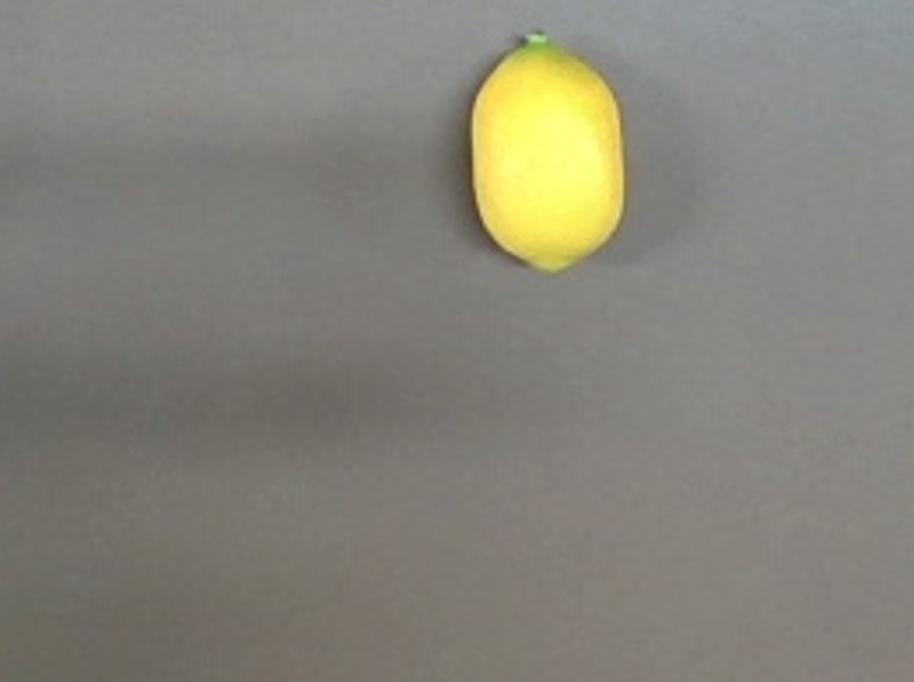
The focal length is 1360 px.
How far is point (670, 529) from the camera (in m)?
0.60
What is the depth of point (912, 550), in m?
0.60
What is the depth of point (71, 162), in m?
0.57
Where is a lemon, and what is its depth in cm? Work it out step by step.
Position in the image: (548, 113)
Edges: (548, 40), (548, 271)
Apparent size = 271 - 40 = 231 px
True size: about 8.9 cm
Distance = focal length * true size / apparent size = 1360 * 8.9 / 231 = 52.4 cm
